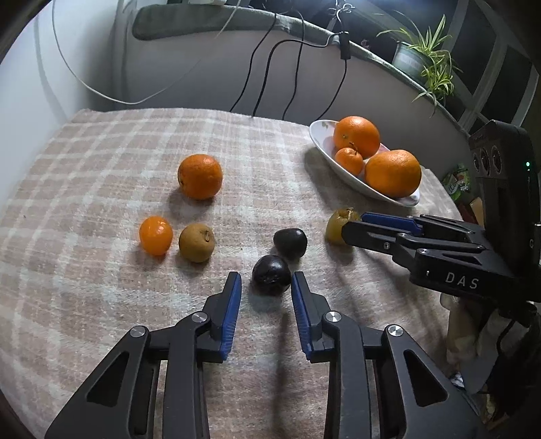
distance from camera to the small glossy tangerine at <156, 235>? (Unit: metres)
About 0.12 m
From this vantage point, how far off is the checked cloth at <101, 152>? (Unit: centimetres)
About 17 cm
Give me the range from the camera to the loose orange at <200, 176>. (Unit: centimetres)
About 15 cm
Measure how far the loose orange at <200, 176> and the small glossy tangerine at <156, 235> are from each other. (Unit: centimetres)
About 6 cm
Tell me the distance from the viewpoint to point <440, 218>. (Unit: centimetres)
About 15 cm
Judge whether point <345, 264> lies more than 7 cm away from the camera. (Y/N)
Y
